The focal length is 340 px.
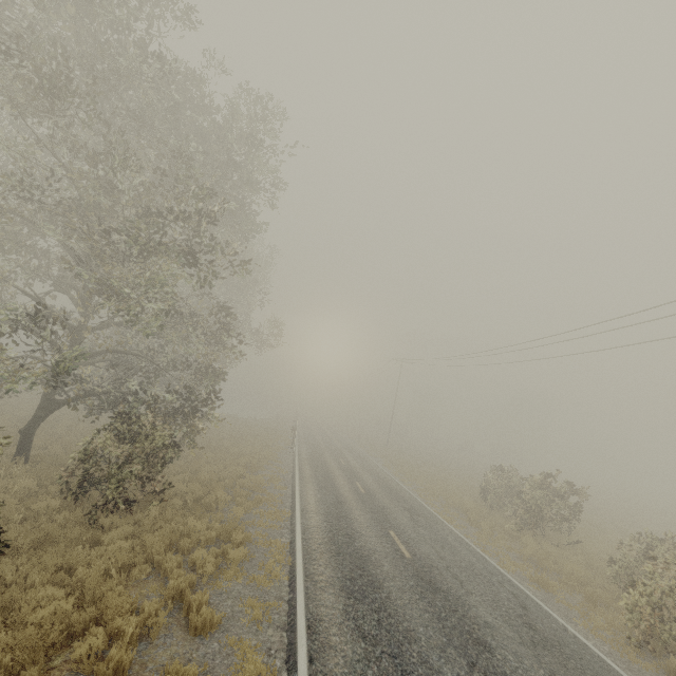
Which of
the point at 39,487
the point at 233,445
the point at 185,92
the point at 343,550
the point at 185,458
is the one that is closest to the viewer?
the point at 343,550

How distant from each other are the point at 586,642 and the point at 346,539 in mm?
6726

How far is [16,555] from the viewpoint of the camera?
7.43 m

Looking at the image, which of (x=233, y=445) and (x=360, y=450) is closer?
(x=233, y=445)

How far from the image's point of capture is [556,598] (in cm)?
1078

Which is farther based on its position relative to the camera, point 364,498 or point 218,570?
point 364,498

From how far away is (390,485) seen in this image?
21766 mm

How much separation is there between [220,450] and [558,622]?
58.0 feet

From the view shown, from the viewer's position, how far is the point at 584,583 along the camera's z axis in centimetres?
1227

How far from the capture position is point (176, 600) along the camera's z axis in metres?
7.13

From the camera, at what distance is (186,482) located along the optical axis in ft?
48.1

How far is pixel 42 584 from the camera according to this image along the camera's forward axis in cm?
675

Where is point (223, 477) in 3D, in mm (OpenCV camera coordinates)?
(-5557, 6787, 16391)

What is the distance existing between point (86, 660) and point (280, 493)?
1088 cm

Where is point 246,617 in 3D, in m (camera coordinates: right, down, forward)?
(-1.91, 5.85, 7.08)

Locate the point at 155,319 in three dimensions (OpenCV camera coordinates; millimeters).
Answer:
(-5471, -555, 10148)

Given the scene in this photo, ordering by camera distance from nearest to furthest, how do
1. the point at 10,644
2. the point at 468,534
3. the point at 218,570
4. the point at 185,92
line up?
the point at 10,644 → the point at 218,570 → the point at 185,92 → the point at 468,534

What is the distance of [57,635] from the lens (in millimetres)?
5395

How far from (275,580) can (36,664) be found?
4.84 meters

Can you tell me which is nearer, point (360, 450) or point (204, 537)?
point (204, 537)

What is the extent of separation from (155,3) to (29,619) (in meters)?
17.0
